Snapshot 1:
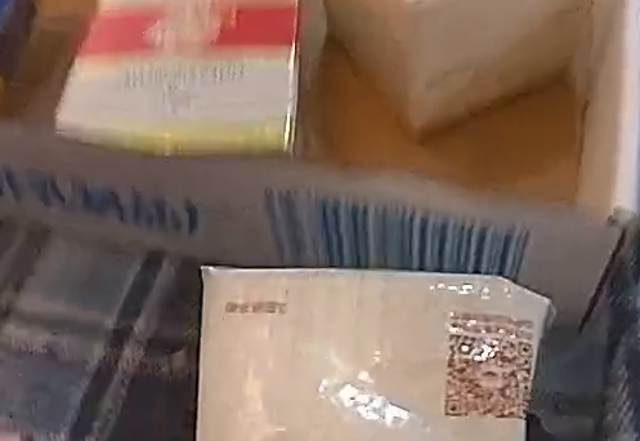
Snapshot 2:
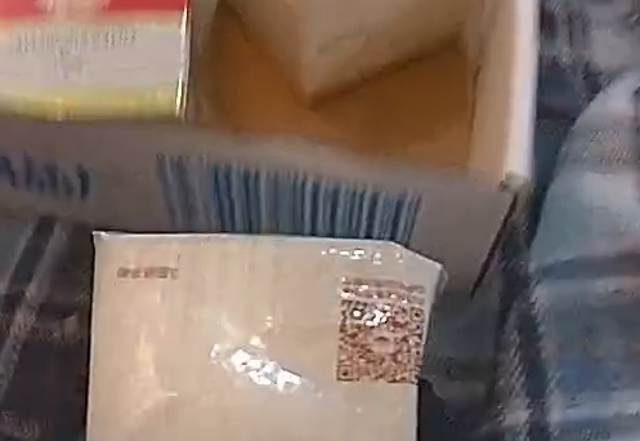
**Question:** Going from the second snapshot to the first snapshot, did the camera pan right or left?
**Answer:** Left.

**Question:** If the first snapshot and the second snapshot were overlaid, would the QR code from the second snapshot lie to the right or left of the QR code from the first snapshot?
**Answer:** Left.

